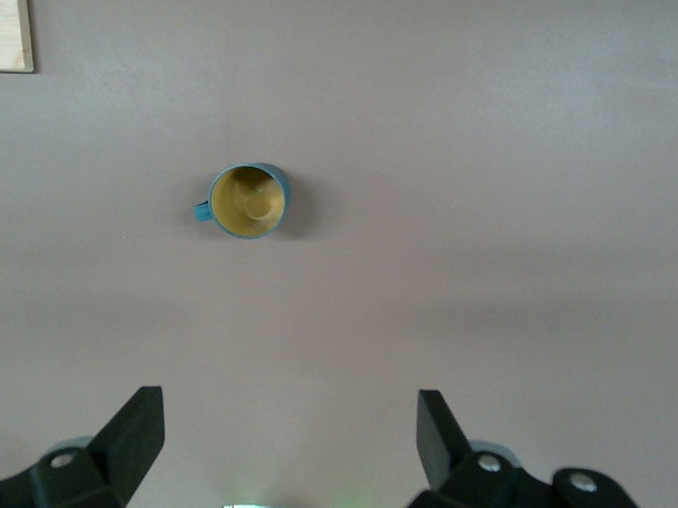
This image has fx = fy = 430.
> Splitting the image down the middle and listing items per half, on which half's list, left or right, does the handle seen at column 201, row 210 not appear?
right
> To hold on to the handle seen at column 201, row 210 with a single half-width crop, which side should I cut away, right or left?
right
